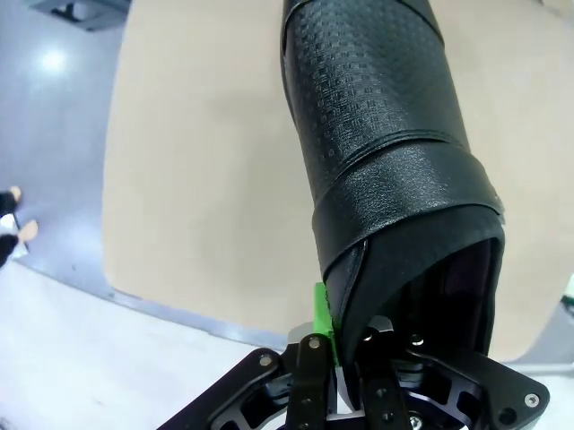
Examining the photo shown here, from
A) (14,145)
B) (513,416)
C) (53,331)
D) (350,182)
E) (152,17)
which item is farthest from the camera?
(53,331)

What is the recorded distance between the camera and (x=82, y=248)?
138.6cm

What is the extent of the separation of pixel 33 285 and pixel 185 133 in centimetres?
192.0

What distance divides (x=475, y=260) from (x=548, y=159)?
29.1 centimetres

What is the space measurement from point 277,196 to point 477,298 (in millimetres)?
219

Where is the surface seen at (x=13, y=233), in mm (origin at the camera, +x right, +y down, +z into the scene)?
(-1530, 70, 1325)

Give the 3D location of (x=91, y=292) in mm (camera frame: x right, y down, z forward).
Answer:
(-1053, 381, 1478)

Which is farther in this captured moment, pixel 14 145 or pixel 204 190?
pixel 14 145

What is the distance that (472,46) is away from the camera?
0.242 metres

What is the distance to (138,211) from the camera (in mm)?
311

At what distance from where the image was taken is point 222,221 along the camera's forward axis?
31.2 cm

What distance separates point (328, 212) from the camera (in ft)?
0.350

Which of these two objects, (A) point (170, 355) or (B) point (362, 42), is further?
(A) point (170, 355)

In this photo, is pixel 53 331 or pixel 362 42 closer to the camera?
pixel 362 42

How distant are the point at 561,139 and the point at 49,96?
1.710 m

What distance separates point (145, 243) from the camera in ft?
1.060

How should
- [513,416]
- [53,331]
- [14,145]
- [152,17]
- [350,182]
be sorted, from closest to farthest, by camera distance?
[513,416] → [350,182] → [152,17] → [14,145] → [53,331]

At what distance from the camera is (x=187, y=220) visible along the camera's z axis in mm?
313

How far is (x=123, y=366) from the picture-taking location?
1.634m

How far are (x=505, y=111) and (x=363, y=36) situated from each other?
250mm

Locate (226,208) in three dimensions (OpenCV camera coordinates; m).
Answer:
(-0.061, -0.012, 0.307)

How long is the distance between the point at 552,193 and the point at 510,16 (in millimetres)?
203

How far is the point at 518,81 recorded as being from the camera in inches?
9.83
